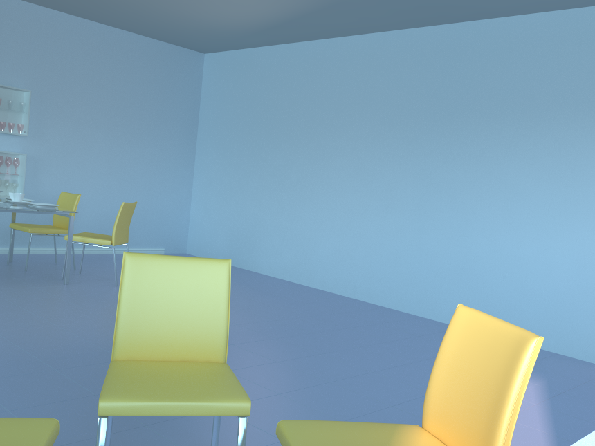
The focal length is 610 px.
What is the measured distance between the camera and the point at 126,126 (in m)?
7.04

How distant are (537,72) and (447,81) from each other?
783mm

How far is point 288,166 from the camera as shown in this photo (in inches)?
254

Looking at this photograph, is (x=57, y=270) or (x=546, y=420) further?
(x=57, y=270)

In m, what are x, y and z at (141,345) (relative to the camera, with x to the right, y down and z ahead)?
(-0.49, 0.38, 1.93)

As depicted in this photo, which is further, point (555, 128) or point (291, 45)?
point (291, 45)

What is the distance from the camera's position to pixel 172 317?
6.43ft

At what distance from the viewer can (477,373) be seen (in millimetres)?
1419

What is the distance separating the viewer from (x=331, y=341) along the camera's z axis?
13.0 feet

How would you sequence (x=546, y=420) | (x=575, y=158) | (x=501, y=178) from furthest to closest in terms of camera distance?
(x=501, y=178), (x=575, y=158), (x=546, y=420)

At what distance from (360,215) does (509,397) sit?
443 cm

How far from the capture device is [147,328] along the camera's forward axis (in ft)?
6.35

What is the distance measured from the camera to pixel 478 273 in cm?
473

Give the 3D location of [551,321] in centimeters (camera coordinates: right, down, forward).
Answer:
(180, 70, 428)

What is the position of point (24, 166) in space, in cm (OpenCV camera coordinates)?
(-269, -56, 614)

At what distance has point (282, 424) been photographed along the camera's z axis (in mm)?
1493

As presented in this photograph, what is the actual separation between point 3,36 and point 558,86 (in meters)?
5.06

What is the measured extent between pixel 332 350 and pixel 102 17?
4.55 m

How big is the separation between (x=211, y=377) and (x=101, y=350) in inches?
66.2

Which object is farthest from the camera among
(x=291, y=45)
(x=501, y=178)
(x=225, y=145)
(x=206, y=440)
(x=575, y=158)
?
(x=225, y=145)

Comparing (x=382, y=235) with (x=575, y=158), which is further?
(x=382, y=235)

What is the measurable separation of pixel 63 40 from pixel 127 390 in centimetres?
571

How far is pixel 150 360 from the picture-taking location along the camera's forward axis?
1.95m
